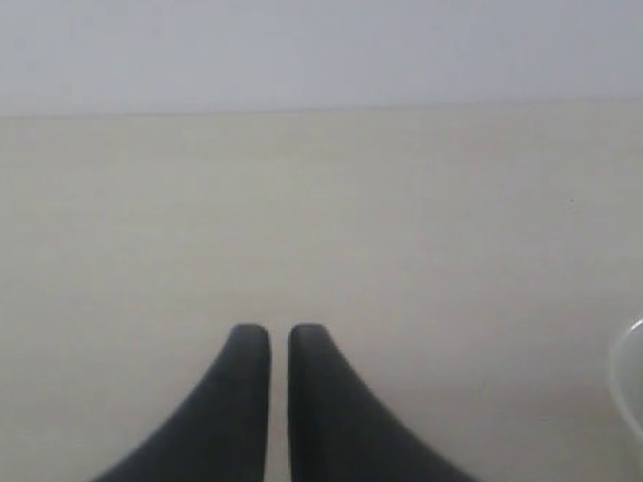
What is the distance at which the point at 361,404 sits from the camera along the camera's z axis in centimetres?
9.0

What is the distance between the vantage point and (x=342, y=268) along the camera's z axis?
0.465 meters

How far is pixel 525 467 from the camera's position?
13.09 inches

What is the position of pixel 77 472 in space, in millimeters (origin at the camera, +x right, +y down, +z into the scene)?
(-118, 112, 342)

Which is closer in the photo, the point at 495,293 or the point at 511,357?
the point at 511,357

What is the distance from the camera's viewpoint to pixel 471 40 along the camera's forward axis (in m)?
0.649

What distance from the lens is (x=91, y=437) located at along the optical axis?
359mm

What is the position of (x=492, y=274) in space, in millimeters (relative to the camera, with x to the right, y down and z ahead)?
(108, 21, 452)

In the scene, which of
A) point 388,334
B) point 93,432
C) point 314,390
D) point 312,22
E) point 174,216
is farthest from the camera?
point 312,22

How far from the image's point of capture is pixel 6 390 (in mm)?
389

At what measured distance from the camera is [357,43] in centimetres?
65.4

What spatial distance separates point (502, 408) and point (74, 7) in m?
0.525

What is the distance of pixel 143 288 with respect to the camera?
0.459 meters

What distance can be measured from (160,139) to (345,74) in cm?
18.9

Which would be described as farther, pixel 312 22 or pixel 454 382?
pixel 312 22

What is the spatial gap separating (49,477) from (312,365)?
29.0cm

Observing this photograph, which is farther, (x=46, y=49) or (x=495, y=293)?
(x=46, y=49)

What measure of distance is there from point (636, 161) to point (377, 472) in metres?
0.554

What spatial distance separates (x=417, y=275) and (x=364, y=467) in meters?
0.382

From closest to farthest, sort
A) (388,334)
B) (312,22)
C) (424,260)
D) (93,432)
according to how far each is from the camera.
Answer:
(93,432) < (388,334) < (424,260) < (312,22)

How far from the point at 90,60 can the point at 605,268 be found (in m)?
0.502

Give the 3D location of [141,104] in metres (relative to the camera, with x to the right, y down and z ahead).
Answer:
(-0.183, -0.139, 0.703)

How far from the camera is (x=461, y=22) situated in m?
0.638
